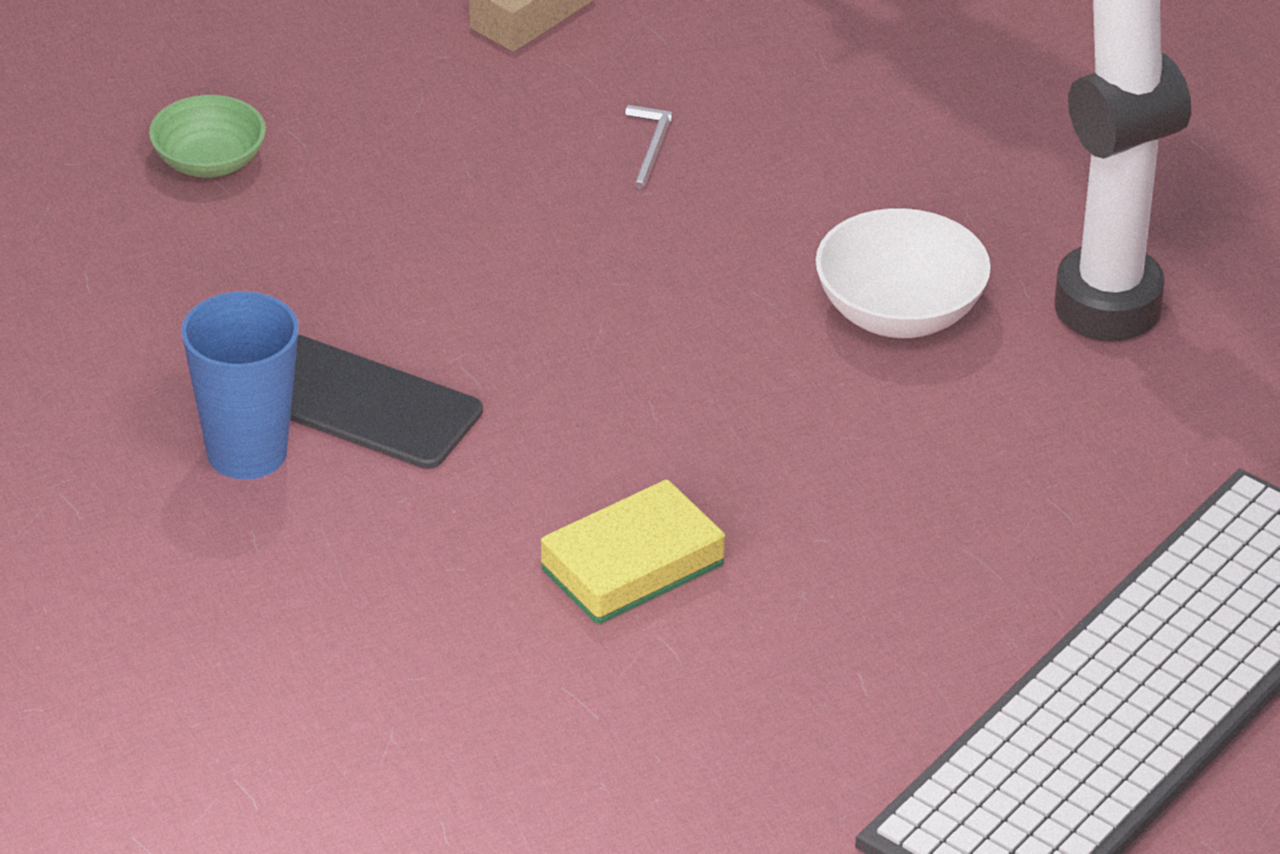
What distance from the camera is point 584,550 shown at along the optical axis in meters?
2.924

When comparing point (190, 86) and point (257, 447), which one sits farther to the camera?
point (190, 86)

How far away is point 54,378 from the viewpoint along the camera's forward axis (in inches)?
121.50

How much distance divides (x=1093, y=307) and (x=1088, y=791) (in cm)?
44.9

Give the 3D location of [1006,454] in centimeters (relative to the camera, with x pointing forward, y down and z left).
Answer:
(304.3, 1.9, -24.7)

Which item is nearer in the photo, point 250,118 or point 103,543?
point 103,543

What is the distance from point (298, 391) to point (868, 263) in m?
0.416

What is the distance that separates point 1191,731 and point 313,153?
83.2 centimetres

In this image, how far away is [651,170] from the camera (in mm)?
3268

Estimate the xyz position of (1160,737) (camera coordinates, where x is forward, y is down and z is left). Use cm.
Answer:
(282.1, 19.4, -32.5)

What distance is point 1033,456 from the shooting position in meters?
3.041

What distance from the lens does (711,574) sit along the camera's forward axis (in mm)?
2950

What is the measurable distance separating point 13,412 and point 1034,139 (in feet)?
2.554

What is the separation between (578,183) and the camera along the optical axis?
3.255m

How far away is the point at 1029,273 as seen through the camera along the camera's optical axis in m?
3.186

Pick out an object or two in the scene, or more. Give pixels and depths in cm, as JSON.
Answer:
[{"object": "keyboard", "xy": [1115, 701], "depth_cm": 284.4}, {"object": "bowl", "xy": [902, 271], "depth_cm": 317.6}]

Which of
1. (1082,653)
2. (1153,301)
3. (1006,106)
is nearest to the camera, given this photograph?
(1082,653)

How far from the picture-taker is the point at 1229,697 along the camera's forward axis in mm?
2848
